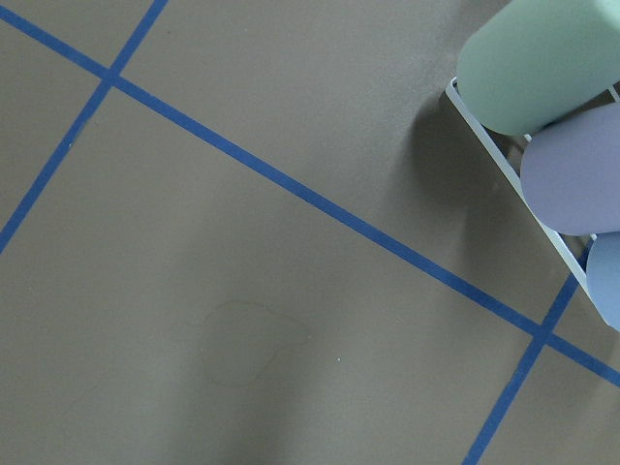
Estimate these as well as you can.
How far from the camera would you say the surface at (360, 419) is? (Unit: centimeters) -> 34 cm
What's the depth to the surface at (249, 325)? (Unit: centimeters) -> 35 cm
The surface at (160, 314) and the surface at (43, 98): distance? (Unit: centimeters) -> 20 cm
